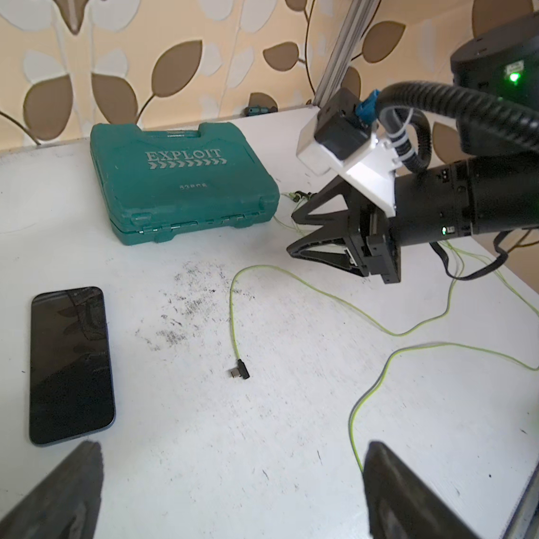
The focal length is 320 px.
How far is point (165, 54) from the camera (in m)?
0.531
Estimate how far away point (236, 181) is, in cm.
45.8
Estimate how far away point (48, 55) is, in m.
0.441
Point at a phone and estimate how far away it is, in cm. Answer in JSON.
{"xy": [72, 396], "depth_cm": 29.6}
